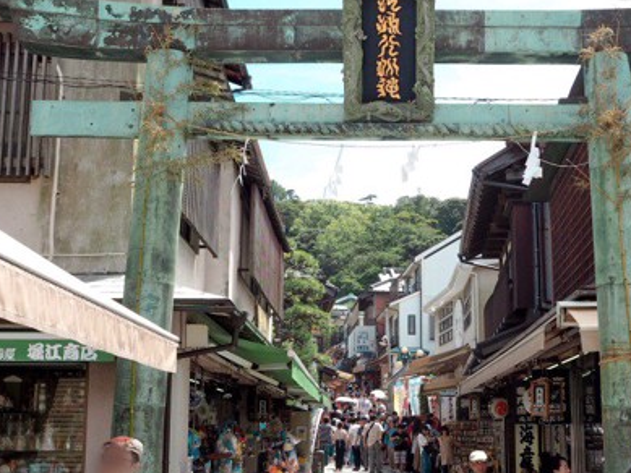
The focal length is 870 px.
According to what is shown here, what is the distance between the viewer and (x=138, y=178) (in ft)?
28.0

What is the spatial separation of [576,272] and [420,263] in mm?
32742

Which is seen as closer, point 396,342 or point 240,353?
point 240,353

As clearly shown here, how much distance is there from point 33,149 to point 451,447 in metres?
18.5

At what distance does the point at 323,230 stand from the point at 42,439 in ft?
208

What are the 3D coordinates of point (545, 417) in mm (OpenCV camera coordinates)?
(3910, 3070, 14336)

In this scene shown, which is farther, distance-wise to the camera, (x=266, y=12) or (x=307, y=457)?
(x=307, y=457)

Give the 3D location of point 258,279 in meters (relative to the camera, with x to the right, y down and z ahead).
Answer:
(-1.32, 1.02, 20.48)

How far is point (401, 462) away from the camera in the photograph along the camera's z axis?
3138 cm

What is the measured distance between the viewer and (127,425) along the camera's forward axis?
795cm

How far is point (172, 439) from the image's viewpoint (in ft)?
33.8

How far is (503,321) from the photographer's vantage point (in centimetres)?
2111

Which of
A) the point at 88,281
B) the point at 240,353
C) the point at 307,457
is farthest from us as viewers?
the point at 307,457

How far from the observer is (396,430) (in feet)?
111

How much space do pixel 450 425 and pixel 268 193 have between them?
433 inches

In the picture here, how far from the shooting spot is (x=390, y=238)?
7256 centimetres

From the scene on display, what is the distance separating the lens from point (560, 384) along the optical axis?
45.5ft

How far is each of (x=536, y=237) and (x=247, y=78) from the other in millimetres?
7066

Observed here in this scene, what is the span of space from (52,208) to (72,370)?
6.83 ft

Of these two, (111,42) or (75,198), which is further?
(75,198)

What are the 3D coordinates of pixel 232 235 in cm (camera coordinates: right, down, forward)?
(-164, -1, 1756)

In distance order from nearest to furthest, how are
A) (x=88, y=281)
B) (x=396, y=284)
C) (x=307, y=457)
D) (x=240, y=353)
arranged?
(x=88, y=281) → (x=240, y=353) → (x=307, y=457) → (x=396, y=284)

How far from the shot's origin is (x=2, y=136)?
10.9 meters
